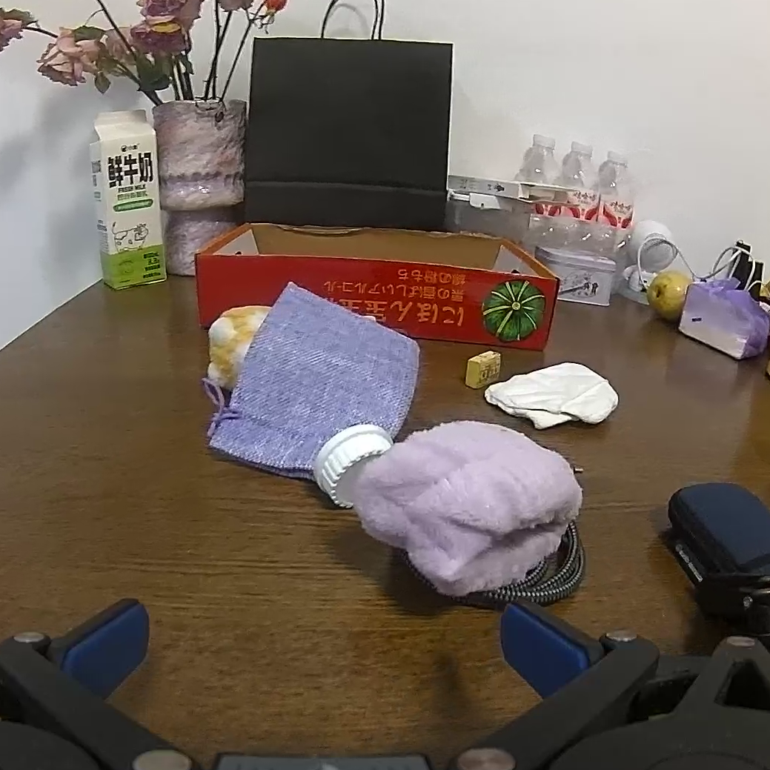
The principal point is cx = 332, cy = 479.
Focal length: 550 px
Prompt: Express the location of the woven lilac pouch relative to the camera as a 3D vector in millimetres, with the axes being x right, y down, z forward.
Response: [-2, -55, 306]

